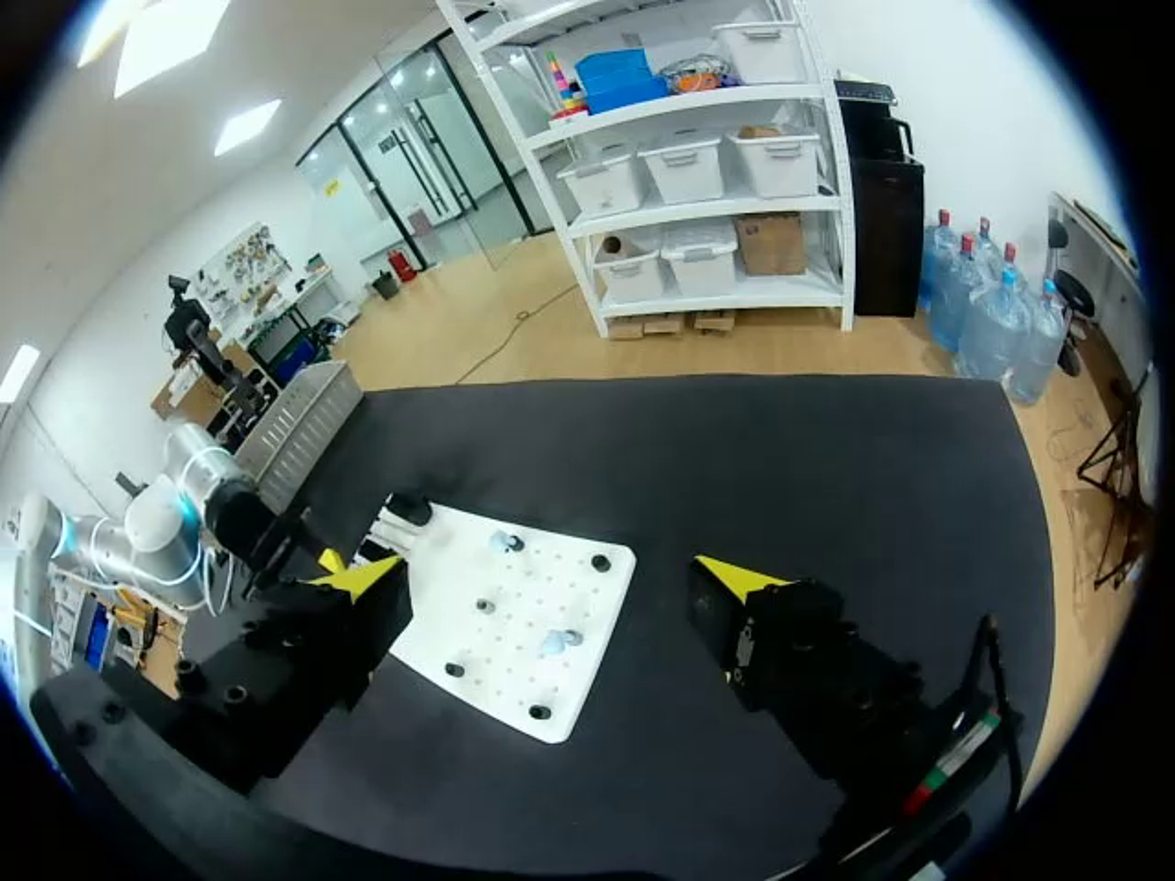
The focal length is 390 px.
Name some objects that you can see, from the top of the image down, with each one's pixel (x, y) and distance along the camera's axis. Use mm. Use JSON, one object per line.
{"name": "white storage bin", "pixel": [683, 166], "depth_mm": 1076}
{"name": "white storage bin", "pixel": [781, 166], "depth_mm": 895}
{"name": "white storage bin", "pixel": [608, 182], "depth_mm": 1241}
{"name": "white metal shelf", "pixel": [738, 200], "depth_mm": 1089}
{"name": "cardboard box", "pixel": [770, 245], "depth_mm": 1304}
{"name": "white storage bin", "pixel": [700, 256], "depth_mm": 1335}
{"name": "red fire extinguisher", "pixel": [401, 265], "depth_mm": 4043}
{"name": "white storage bin", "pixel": [643, 278], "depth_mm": 1520}
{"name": "black trash can", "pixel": [386, 285], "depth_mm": 3929}
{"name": "white metal shelf", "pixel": [816, 287], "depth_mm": 1279}
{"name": "gray plastic crate", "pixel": [294, 434], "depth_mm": 534}
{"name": "white pegboard", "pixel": [513, 621], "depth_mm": 272}

